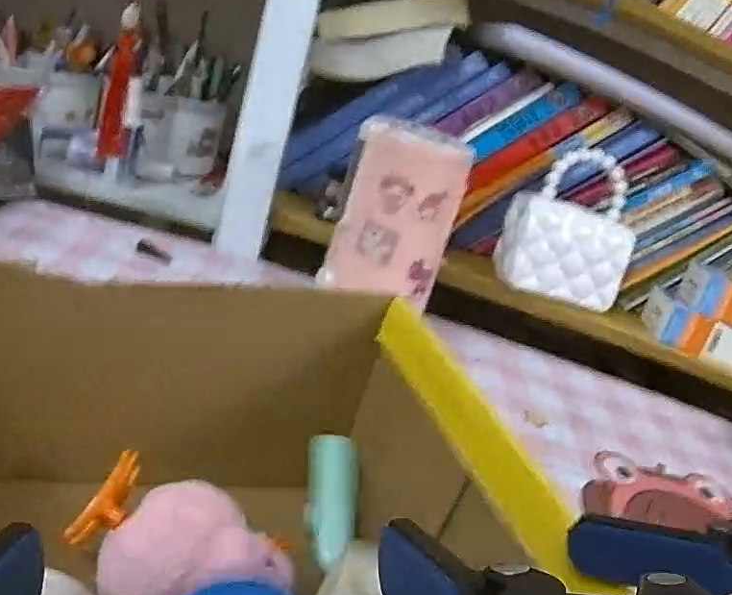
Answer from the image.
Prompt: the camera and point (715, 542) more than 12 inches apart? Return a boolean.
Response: False

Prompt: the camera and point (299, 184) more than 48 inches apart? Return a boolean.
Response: False

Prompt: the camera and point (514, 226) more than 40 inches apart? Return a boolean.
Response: False

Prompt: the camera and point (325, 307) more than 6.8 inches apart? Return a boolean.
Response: True

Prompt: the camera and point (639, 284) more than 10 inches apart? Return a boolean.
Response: True

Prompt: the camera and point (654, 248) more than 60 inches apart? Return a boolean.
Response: False

